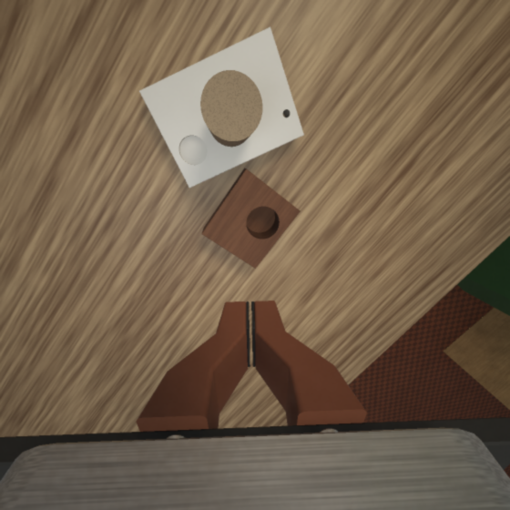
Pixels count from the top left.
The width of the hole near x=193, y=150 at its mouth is 2.3cm.
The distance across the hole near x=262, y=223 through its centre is 3.2cm.
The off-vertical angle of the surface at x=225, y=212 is 90 deg.
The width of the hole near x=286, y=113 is 0.6cm.
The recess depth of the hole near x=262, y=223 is 2.3cm.
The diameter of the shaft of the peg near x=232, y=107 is 3.6cm.
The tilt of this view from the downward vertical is 22 deg.
